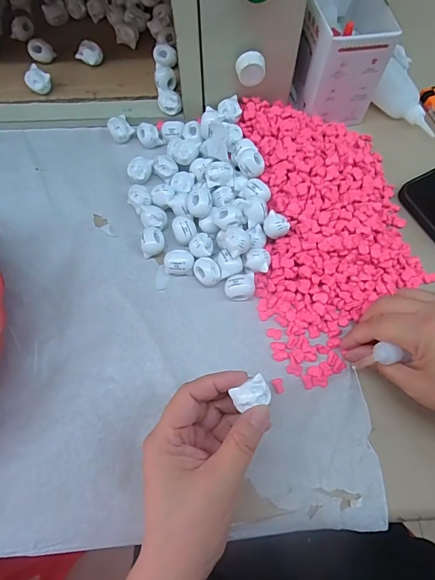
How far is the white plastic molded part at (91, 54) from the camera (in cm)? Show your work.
Edge pixels: (78, 48), (103, 59)
Physical span ≈ 3.0 cm
Span in the image = sqrt((103 - 78)^2 + (59 - 48)^2) = 27 px
Focal length ≈ 390 px
Depth = focal length * physical span / span in the image = 390 * 3.0 / 27 = 43.3 cm
